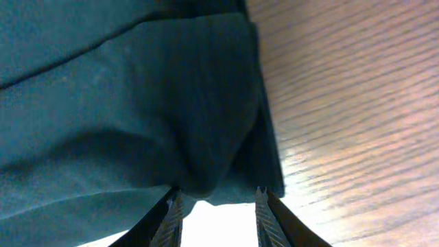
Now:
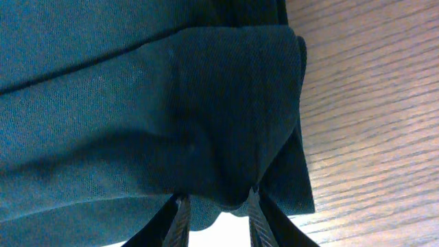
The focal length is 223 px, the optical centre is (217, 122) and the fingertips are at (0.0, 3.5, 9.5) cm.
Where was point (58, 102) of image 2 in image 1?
[28, 105]
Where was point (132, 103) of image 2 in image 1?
[100, 100]
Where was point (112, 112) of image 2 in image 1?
[82, 111]
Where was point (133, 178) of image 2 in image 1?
[107, 175]
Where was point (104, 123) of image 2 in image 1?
[76, 123]
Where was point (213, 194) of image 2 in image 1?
[185, 185]
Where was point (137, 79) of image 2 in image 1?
[101, 77]
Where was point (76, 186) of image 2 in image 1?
[53, 185]
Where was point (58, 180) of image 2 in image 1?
[36, 180]
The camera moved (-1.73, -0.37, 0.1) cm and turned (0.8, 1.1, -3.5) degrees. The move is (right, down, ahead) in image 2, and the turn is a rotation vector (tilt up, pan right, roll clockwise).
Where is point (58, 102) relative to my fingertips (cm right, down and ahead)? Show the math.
In image 1: (28, 105)
Lens distortion: small
Without the rotation = (28, 105) rotated by (-0.8, -1.1, 3.5) degrees = (22, 96)
Shift in x = 22 − 58 = -36 px
Pixels from centre = 22 − 217 = -195 px
Depth = (focal length × move right − pixels from centre × move ahead) ÷ shift = (223 × (-1.73) − (-195) × 0.1) ÷ (-36) = (-385.79 − (-19.5)) ÷ (-36) = -366.29 ÷ (-36) = 10.2 cm
Right of the camera = (x − centre x) × depth ÷ focal length = (58 − 217) × 10.2 ÷ 223 = -7.3 cm
Down from the camera = (y − centre y) × depth ÷ focal length = (102 − 122) × 10.2 ÷ 223 = -0.9 cm
From the fingertips = (right, down, depth) − fingertips = (-7.3, -0.9, 10.2) − (0.0, 3.5, 9.5) = (-7.3, -4.4, 0.7) cm
Between the fingers? no
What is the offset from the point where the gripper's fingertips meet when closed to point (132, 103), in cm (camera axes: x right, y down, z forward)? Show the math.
In image 1: (100, 100)
Lens distortion: small
Without the rotation = (100, 100) rotated by (-0.8, -1.1, 3.5) degrees = (96, 96)
Shift in x = 96 − 132 = -36 px
Pixels from centre = 96 − 217 = -121 px
Depth = (focal length × move right − pixels from centre × move ahead) ÷ shift = (223 × (-1.73) − (-121) × 0.1) ÷ (-36) = (-385.79 − (-12.1)) ÷ (-36) = -373.69 ÷ (-36) = 10.4 cm
Right of the camera = (x − centre x) × depth ÷ focal length = (132 − 217) × 10.4 ÷ 223 = -4.0 cm
Down from the camera = (y − centre y) × depth ÷ focal length = (103 − 122) × 10.4 ÷ 223 = -0.9 cm
From the fingertips = (right, down, depth) − fingertips = (-4.0, -0.9, 10.4) − (0.0, 3.5, 9.5) = (-4.0, -4.4, 0.9) cm
Between the fingers? no
